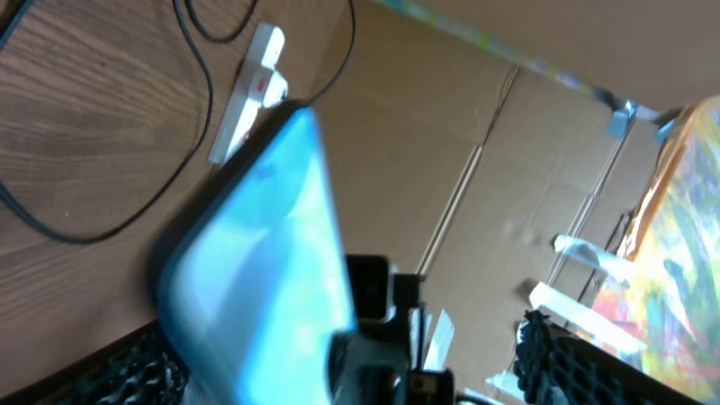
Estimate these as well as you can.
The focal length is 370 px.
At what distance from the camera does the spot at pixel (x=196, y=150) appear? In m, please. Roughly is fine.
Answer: 0.46 m
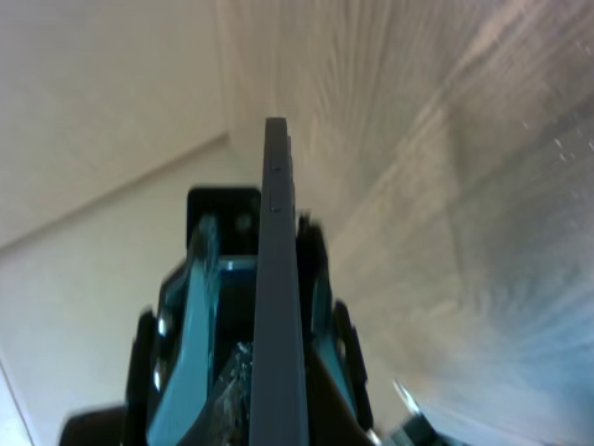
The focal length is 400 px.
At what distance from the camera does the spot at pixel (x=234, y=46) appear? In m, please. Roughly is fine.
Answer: 0.62 m
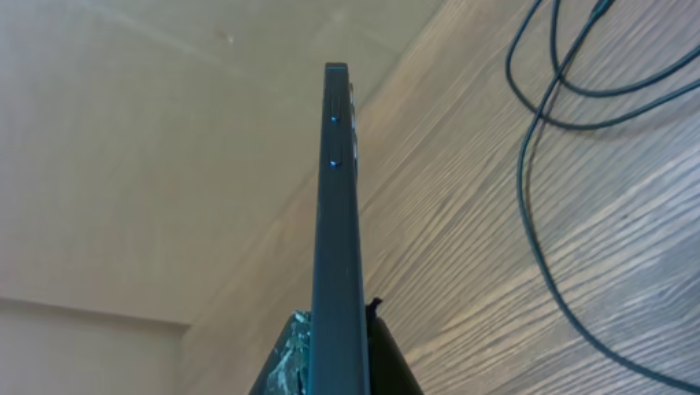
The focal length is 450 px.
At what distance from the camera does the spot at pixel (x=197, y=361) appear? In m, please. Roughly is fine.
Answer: 0.99 m
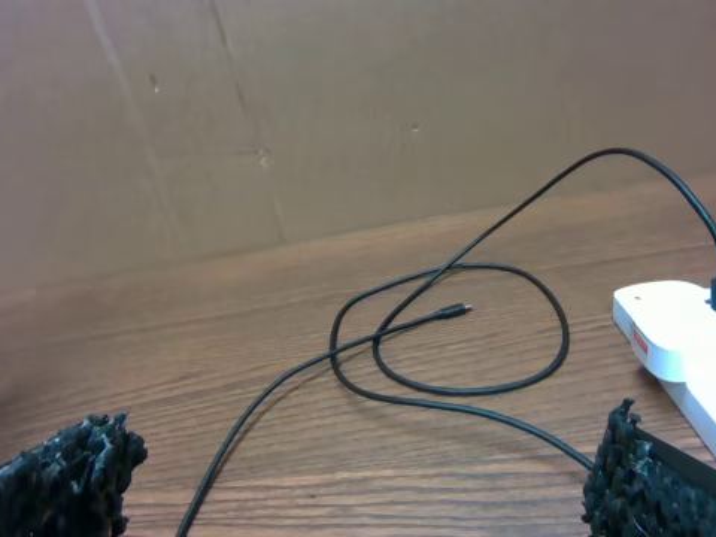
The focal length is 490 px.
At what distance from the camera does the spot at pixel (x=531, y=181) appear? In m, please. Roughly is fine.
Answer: 0.59 m
